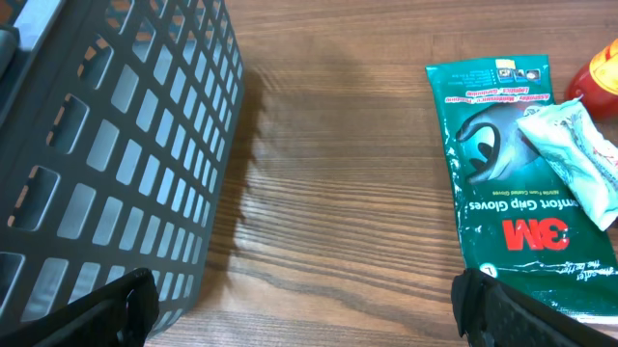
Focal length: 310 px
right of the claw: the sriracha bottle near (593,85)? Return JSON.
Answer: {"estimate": true}
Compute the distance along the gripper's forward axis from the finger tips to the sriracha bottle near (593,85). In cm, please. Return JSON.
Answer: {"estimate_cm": 26.0}
